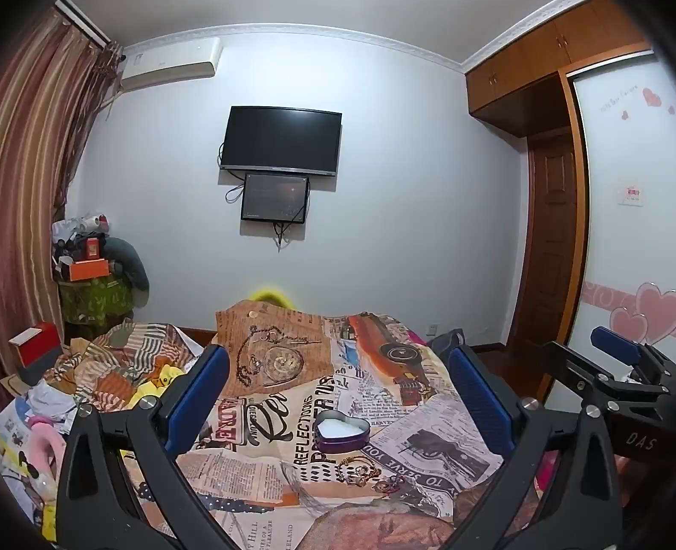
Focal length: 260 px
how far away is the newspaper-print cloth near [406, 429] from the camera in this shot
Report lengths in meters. 0.43
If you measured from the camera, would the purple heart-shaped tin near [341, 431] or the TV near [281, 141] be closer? purple heart-shaped tin
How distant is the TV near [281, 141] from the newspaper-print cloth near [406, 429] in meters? 1.57
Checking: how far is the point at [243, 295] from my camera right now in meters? 1.62
